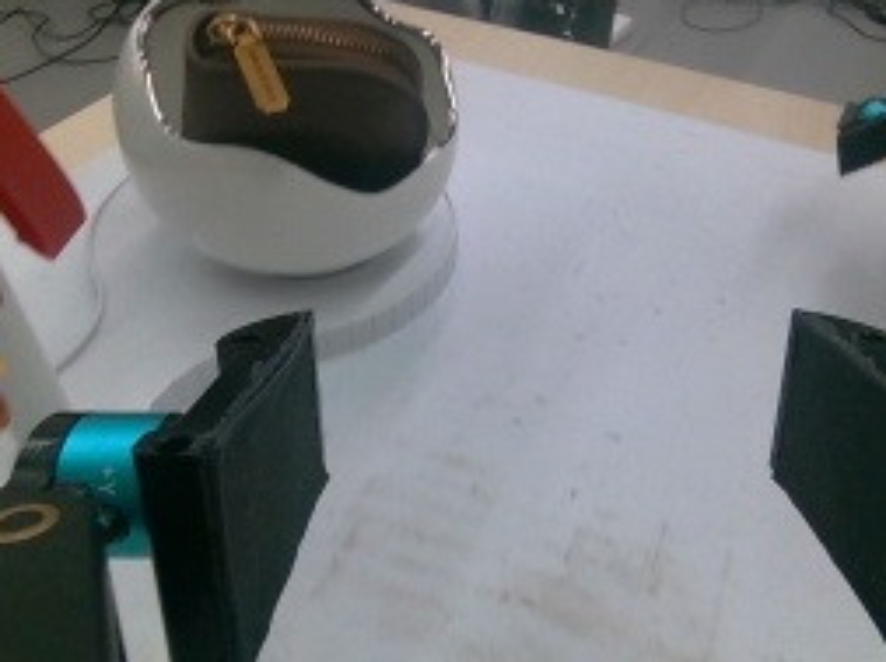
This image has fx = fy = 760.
Find the true width of the brown zip pouch at column 302, row 85. Report lengths in mm. Spell it out.
forty-four millimetres
So how far is the white bowl at column 281, row 201 from the brown zip pouch at column 302, row 85? Report lengths in mm. Spell it out.
forty-five millimetres
The brown zip pouch at column 302, row 85 length? Report lengths in mm. Spell it out.
eighty-one millimetres
How far does the camera sit from the brown zip pouch at column 302, row 85? Report lengths in mm. Spell it out.
two hundred forty millimetres
